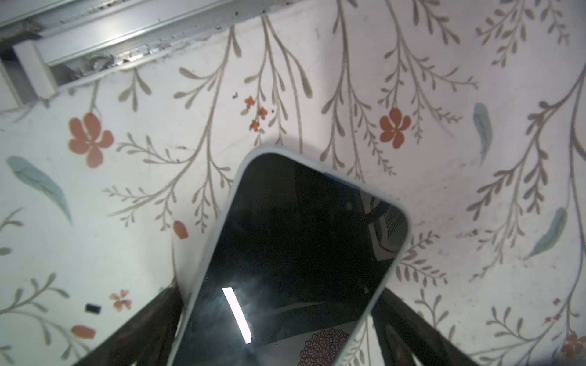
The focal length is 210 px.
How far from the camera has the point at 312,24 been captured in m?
0.076

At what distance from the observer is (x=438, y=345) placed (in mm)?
59

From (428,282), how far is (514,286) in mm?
46

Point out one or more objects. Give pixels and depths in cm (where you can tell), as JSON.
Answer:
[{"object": "aluminium rail", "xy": [127, 28], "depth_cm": 9.0}, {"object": "small black fleck", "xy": [92, 308], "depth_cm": 9.6}, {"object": "white tabletop", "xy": [444, 190], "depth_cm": 9.2}, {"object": "phone", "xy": [294, 253], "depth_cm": 8.3}, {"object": "pale blue-grey case", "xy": [219, 227]}]

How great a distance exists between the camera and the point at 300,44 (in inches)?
3.03

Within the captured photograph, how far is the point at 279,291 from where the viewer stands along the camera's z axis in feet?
0.281

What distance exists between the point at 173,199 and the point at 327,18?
8.9cm

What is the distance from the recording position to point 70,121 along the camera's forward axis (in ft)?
0.257

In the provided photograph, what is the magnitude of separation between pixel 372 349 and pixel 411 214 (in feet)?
0.236

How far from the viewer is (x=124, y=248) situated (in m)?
0.090

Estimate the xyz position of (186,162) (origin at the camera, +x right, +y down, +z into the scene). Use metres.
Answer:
(-0.036, -0.007, 0.084)

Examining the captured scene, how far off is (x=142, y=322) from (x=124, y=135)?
2.56 inches

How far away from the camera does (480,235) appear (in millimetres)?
97

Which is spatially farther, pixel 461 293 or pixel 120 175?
pixel 461 293

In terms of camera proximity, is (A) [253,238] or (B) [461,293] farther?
(B) [461,293]

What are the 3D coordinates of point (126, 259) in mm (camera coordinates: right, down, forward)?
(-66, 32, 91)

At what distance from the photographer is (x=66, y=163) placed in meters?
0.081
